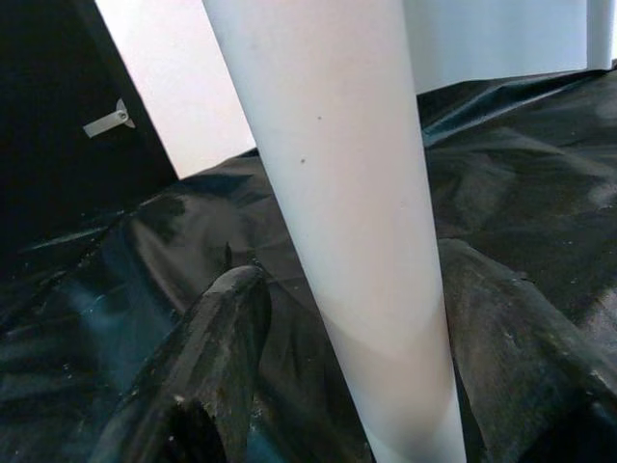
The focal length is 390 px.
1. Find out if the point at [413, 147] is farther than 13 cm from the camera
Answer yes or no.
no
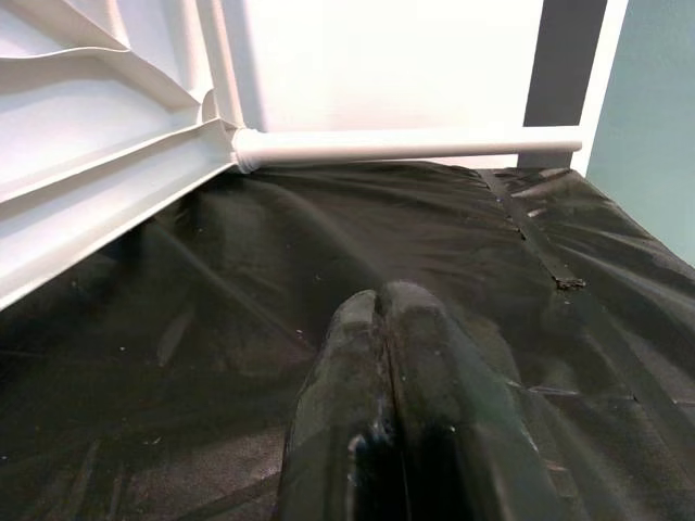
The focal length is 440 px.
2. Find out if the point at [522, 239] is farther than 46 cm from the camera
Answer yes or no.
no
